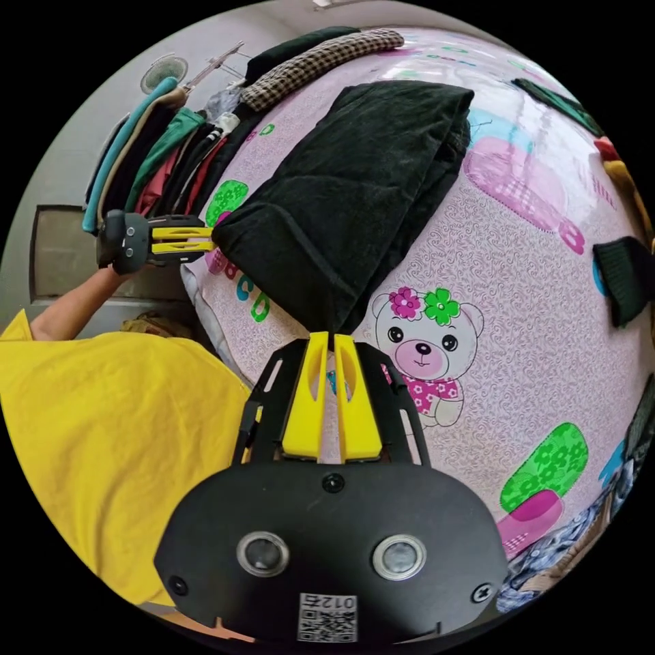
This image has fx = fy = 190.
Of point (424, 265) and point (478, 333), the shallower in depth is point (478, 333).
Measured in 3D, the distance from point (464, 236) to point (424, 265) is 2.2 inches.
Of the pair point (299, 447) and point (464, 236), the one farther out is point (464, 236).
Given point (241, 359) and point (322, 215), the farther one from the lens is point (241, 359).
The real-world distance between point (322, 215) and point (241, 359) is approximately 8.9 inches.
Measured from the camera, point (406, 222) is 6.4 inches away.
